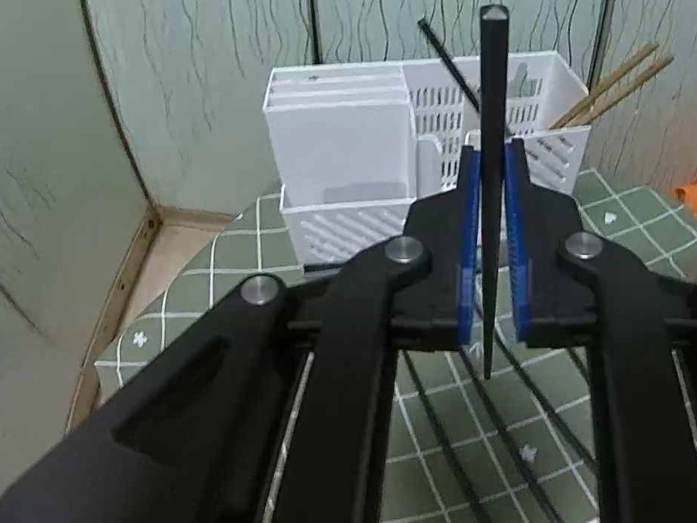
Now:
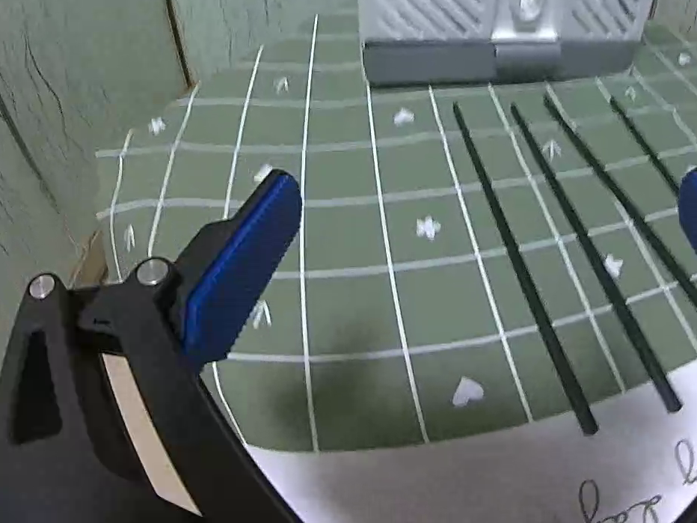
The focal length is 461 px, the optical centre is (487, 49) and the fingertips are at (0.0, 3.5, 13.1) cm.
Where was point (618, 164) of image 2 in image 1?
[533, 359]
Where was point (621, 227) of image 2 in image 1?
[537, 419]
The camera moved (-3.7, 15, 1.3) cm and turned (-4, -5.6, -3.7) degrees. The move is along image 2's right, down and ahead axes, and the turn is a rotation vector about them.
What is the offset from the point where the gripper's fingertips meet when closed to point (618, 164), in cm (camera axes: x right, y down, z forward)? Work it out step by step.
Match in image 1: (533, 359)
Lens distortion: too large to triangulate
Depth by eye ≈ 31.0 cm
Right of the camera ≈ 9.3 cm
Down from the camera ≈ 8.1 cm
From the fingertips = (right, down, depth) - fingertips = (9.3, 8.1, 31.0) - (0.0, 3.5, 13.1) = (9.3, 4.6, 17.9) cm
Is that point where the fingertips would close? no
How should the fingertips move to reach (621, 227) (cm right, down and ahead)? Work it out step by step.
Match in image 1: (537, 419)
Lens distortion: too large to triangulate
Depth by eye ≈ 26.2 cm
Right of the camera ≈ 8.3 cm
Down from the camera ≈ 11.0 cm
From the fingertips = (right, down, depth) - fingertips = (8.3, 11.0, 26.2) - (0.0, 3.5, 13.1) = (8.3, 7.5, 13.1) cm
Is that point where the fingertips would close? no
